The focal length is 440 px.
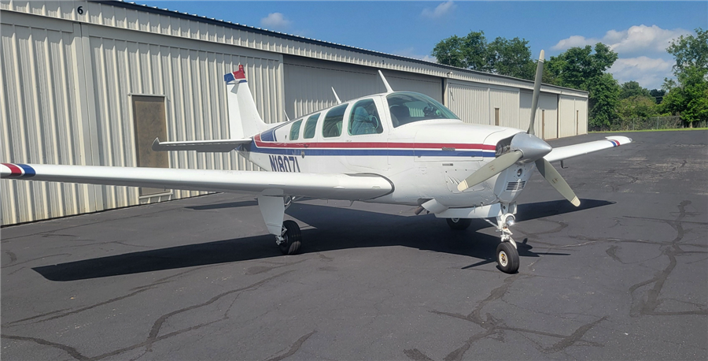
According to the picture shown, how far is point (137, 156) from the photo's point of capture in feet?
36.9

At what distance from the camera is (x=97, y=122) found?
10.4 meters

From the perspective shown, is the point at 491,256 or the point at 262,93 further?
the point at 262,93

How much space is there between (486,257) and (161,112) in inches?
380

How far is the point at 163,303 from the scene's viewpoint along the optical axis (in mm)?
4406

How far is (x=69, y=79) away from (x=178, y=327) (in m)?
8.62

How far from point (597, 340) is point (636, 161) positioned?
1567 cm

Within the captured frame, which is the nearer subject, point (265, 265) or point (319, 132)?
point (265, 265)

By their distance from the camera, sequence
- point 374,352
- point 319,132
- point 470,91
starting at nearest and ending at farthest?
point 374,352 < point 319,132 < point 470,91

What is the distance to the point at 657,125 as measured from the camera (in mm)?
56969

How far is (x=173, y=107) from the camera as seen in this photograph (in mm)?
12000

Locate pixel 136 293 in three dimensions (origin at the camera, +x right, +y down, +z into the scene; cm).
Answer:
(-238, 123, 475)

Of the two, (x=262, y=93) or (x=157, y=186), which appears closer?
(x=157, y=186)

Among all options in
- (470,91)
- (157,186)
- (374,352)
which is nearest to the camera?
(374,352)

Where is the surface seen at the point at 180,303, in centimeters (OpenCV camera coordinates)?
(-175, 124, 439)

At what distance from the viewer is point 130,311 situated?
4.23 metres

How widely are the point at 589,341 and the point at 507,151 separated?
2.16 meters

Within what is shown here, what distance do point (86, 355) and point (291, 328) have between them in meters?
1.57

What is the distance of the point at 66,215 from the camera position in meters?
9.91

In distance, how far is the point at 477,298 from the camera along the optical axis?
14.0 feet

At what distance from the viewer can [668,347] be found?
10.4 ft

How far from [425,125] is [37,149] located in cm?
857

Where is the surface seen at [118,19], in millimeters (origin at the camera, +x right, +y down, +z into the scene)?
(-5772, -3941, 10664)
